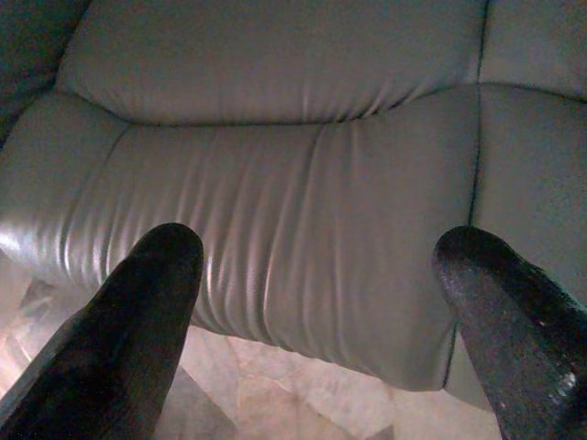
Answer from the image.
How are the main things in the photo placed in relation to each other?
The grey sofa is on the pale floor, behind the two dark gripper fingers.
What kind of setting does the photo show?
Indoors, with a pale patterned floor
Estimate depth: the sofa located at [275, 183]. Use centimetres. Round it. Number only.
33
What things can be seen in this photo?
Grey sofa, patterned floor, two black gripper fingers
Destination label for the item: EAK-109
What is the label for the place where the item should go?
The item should go to the place labelled EAK-109.
